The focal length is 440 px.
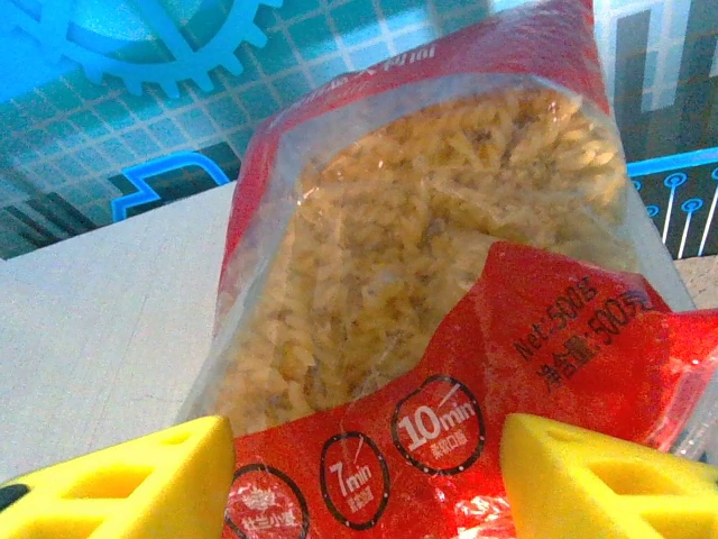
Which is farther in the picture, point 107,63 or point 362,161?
point 107,63

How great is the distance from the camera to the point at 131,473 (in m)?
0.07

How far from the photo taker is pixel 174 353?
20.6 centimetres

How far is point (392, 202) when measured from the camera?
129 millimetres

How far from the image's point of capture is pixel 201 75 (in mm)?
383

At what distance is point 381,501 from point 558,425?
44 mm

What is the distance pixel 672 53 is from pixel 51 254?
479 millimetres

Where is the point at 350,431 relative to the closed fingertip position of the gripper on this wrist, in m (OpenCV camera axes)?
(-0.004, 0.004, 0.014)

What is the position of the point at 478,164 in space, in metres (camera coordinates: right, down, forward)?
(0.035, -0.032, 0.130)

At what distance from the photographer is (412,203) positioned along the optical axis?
0.13 m

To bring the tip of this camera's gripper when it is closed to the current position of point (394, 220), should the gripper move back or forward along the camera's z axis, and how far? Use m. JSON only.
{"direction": "forward", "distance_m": 0.034}

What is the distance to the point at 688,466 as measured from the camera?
6.7 cm

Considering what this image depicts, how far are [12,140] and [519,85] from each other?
55.7 centimetres

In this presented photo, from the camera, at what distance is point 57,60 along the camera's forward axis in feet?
1.27

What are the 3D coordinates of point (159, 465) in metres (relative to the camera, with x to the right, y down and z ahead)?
(-0.032, 0.030, 0.068)

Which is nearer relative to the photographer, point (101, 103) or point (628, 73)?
point (628, 73)

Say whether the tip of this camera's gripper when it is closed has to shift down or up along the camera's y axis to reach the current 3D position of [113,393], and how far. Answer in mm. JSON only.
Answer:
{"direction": "down", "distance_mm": 22}

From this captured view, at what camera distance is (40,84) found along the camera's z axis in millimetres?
412

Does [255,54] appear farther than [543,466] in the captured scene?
Yes

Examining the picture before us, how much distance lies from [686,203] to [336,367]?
459mm

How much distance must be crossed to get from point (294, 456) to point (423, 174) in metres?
0.09

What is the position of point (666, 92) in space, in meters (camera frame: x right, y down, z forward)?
(0.241, -0.143, 0.341)

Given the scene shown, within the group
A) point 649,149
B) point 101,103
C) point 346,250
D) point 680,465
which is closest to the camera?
point 680,465

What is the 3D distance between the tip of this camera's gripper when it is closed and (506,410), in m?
0.03

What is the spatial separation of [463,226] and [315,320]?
49 mm

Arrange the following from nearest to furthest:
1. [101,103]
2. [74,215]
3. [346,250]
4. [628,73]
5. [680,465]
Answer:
1. [680,465]
2. [346,250]
3. [628,73]
4. [101,103]
5. [74,215]

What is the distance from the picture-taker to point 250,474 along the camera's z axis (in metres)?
0.11
